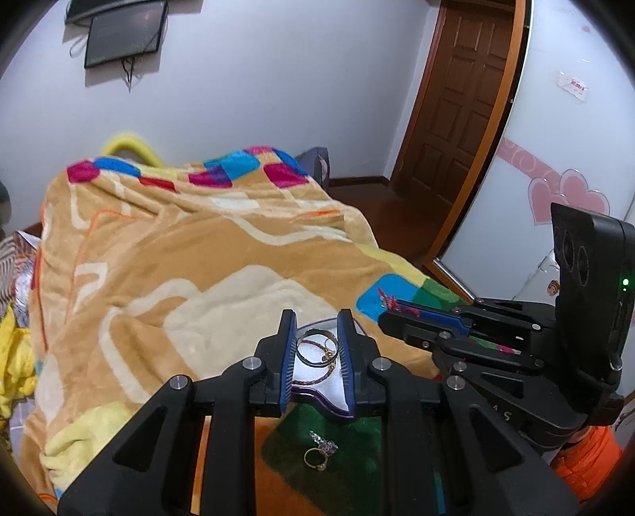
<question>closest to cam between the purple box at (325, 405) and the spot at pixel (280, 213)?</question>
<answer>Pretty sure it's the purple box at (325, 405).</answer>
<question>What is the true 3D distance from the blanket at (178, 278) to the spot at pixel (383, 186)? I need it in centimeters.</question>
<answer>It's about 221.1 cm.</answer>
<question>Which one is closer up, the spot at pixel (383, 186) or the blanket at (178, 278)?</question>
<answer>That would be the blanket at (178, 278).</answer>
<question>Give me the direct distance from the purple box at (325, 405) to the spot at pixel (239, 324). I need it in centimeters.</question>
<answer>It's about 12.9 cm.</answer>
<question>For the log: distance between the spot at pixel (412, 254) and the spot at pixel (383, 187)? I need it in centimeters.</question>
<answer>The distance is about 96.6 cm.</answer>
